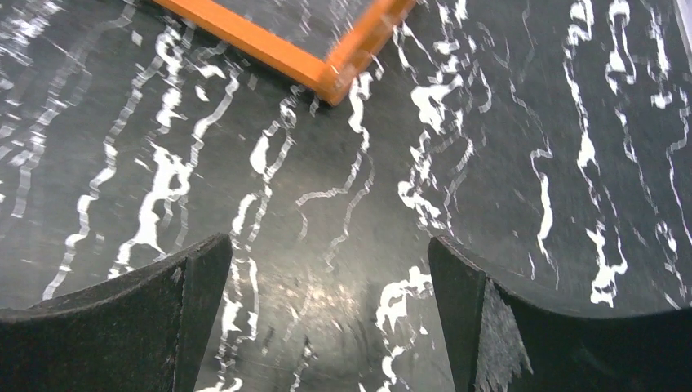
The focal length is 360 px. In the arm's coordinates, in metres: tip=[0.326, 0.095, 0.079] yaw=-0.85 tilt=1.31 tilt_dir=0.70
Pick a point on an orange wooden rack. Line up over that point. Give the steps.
Orange wooden rack: at (325, 75)
Going straight down, the gripper lands at: (321, 276)
Gap right in the picture ≈ -0.002 m
Gap up in the picture ≈ 0.119 m
Picture right, in the arm's axes = (cos(yaw), sin(yaw)) = (cos(-0.85), sin(-0.85)) = (0.660, -0.751)
Picture up, in the arm's axes = (-sin(yaw), cos(yaw)) = (0.751, 0.660)
Move = gap right × picture right + gap up × picture up = -0.002 × (0.660, -0.751) + 0.119 × (0.751, 0.660) = (0.088, 0.080) m
New position = tip + move = (0.326, 0.095) + (0.088, 0.080) = (0.414, 0.175) m
Length of the move = √(0.088² + 0.080²) = 0.119 m
Lined up before the move (within 0.02 m)? 0.119 ≥ 0.02, so no
